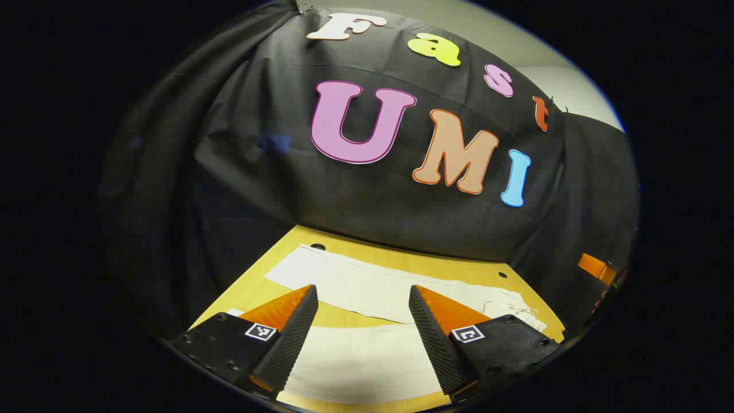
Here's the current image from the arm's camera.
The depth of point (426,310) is 97 mm.
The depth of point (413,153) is 485 mm.
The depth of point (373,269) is 459 mm.
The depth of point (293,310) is 91 mm.
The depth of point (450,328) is 72 mm.
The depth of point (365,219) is 570 mm.
